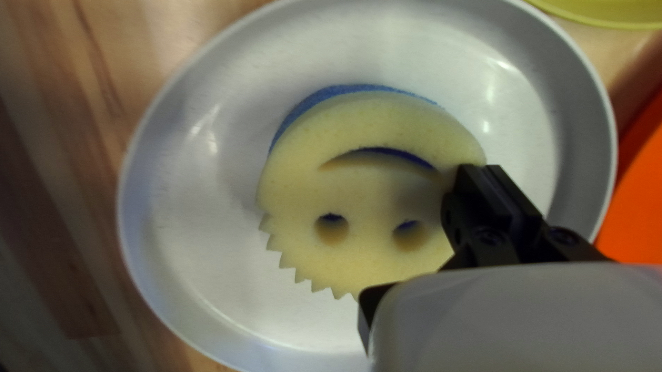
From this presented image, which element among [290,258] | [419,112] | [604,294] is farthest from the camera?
[290,258]

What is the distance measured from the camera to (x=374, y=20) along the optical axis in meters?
0.157

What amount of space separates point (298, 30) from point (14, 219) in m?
0.176

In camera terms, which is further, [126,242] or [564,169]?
[564,169]

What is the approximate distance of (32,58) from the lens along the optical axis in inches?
6.11

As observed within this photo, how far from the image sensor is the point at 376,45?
16.3cm

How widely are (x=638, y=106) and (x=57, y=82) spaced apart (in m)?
0.285

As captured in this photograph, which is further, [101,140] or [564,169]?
[564,169]

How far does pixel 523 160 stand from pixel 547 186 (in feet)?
0.085

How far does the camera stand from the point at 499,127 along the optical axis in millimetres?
190

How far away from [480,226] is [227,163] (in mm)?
123

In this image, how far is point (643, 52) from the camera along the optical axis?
0.593 feet

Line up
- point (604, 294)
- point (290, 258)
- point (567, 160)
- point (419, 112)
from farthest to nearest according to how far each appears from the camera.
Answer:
point (567, 160) → point (290, 258) → point (419, 112) → point (604, 294)

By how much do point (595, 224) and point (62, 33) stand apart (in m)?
0.273

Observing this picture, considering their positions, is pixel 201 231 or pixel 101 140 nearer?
pixel 101 140

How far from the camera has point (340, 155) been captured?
0.148 meters

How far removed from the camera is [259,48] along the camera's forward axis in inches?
6.15

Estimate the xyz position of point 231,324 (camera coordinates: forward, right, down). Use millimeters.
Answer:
(241, -64, 85)

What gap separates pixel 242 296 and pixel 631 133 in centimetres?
23.8

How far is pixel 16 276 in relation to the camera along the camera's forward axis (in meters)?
0.210

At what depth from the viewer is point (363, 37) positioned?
16.1 cm

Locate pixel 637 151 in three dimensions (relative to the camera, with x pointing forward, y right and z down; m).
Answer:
(0.184, 0.154, -0.022)

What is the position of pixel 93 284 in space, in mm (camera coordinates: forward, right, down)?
(219, -140, 53)
